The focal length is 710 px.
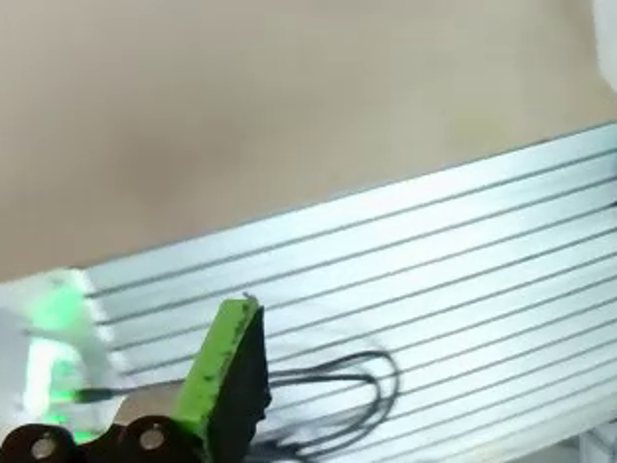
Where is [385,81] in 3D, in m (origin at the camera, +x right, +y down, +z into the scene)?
(0.045, -0.090, 0.420)

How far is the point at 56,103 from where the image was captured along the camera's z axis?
36.8cm

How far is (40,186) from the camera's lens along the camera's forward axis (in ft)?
1.27

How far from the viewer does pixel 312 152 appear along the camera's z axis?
1.400 ft

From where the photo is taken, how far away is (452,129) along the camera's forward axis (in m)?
0.45

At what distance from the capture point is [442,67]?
42.7 centimetres

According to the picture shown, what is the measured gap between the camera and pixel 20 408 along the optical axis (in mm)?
531

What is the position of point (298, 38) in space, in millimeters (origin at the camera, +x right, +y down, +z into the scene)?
(-7, -108, 393)

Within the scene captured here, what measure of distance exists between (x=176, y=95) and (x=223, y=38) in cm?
4.1

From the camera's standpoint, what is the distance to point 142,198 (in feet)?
1.33

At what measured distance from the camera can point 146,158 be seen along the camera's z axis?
39.7 cm

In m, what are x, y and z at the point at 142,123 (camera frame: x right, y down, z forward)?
(-0.093, -0.058, 0.387)

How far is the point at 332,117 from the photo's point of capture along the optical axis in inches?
16.55
